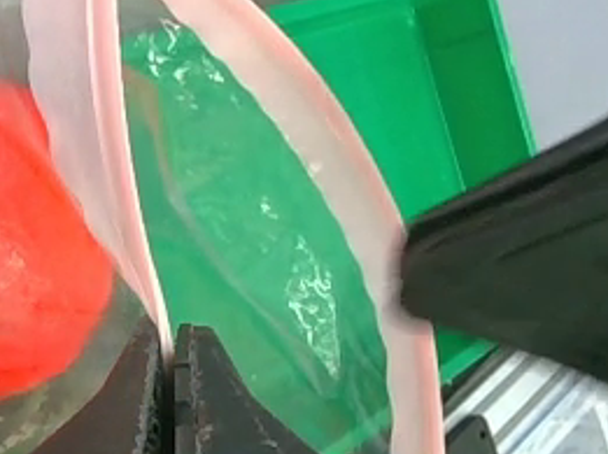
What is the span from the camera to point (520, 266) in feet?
0.505

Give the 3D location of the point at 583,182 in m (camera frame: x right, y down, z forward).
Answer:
(0.045, -0.007, 0.155)

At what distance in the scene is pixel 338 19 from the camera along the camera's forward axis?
2.033ft

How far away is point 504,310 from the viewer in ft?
0.519

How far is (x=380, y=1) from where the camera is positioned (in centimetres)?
59.6

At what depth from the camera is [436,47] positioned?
2.265 ft

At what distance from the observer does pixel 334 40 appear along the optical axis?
2.061 feet

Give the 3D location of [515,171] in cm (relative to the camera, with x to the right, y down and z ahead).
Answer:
(3.7, -1.0, 16.9)

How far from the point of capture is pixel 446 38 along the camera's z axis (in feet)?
2.244

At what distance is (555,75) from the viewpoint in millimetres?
770

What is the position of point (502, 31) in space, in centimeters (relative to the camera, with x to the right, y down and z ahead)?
(13.8, -13.9, 66.8)

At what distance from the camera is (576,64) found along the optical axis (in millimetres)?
755
